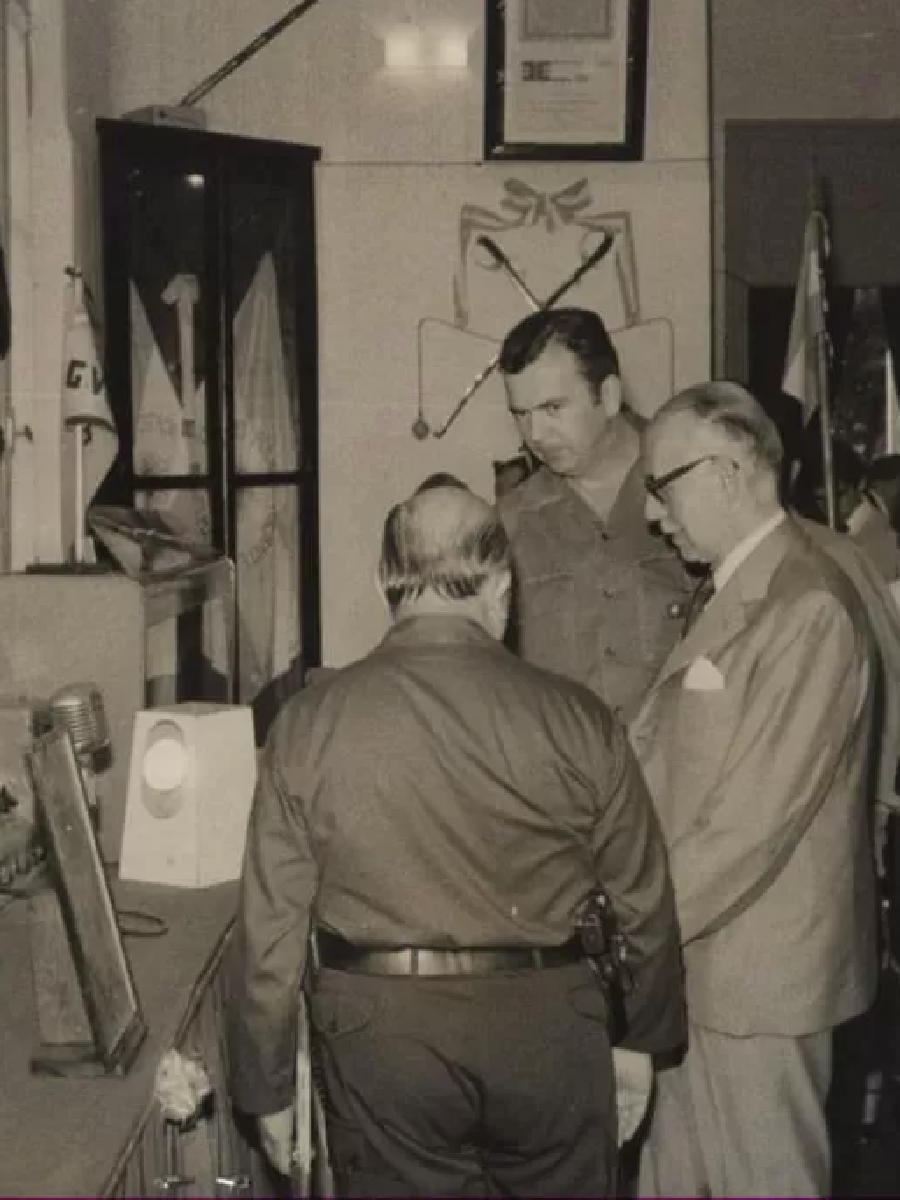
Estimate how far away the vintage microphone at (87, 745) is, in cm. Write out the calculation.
Edges: (66, 686), (101, 824)
True span parallel to the image plane ≈ 25.7 cm
Apparent span = √((101 - 66)² + (824 - 686)²) = 142 px
Focal length ≈ 1590 px
Distance = focal length × true span / apparent span = 1590 × 25.7 / 142 = 287.8 cm
